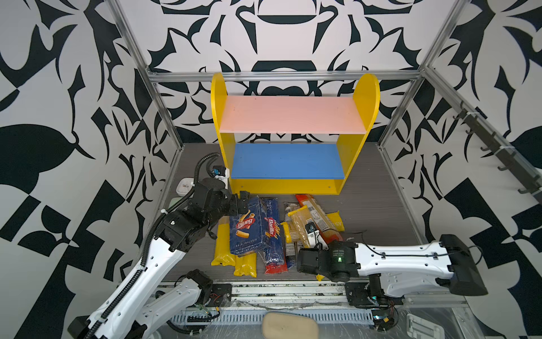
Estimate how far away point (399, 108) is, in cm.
107.9
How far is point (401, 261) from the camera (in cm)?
45.6
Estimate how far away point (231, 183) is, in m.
0.951
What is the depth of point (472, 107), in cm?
71.5
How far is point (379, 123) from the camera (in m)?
1.173
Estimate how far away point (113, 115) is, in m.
0.763
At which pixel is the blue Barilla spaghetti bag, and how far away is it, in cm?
(273, 255), 78.2 cm
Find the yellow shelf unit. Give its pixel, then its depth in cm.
(292, 145), 126.7 cm
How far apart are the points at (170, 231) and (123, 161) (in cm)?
53.2
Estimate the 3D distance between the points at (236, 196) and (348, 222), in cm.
57.4
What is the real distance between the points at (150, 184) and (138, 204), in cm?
11.9
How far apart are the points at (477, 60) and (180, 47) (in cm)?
106.6
